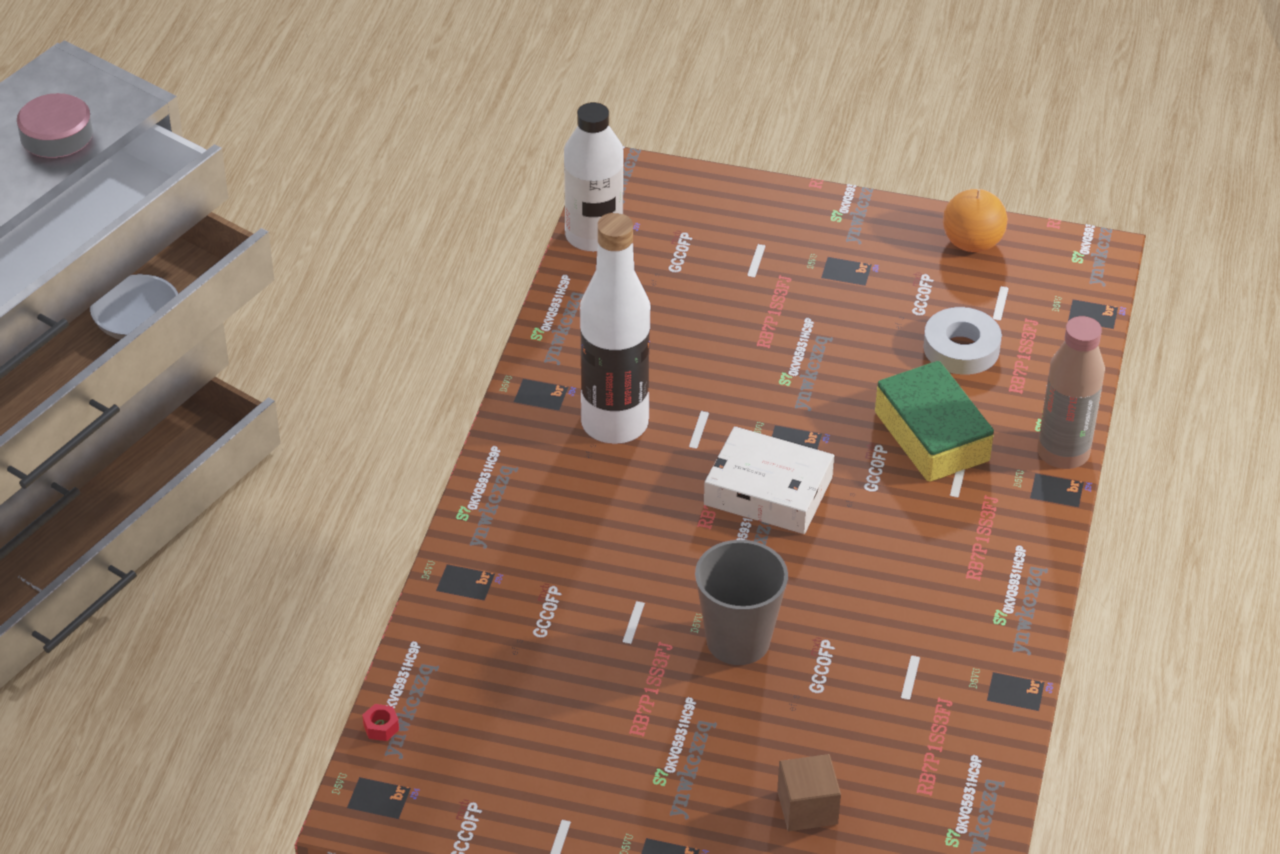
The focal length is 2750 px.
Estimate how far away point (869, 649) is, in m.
2.28
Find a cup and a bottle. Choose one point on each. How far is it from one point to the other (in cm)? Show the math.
Cup: pixel (740, 598), depth ≈ 228.8 cm
Bottle: pixel (591, 175), depth ≈ 256.3 cm
Gap across the image ≈ 39.8 cm
Depth gap = 256.3 - 228.8 = 27.5 cm
Distance = sqrt(gap across the image^2 + depth gap^2) = sqrt(39.8^2 + 27.5^2) = 48.4 cm
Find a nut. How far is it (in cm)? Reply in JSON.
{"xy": [377, 715], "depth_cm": 221.9}
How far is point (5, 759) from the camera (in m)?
3.23
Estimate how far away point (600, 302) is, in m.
2.34
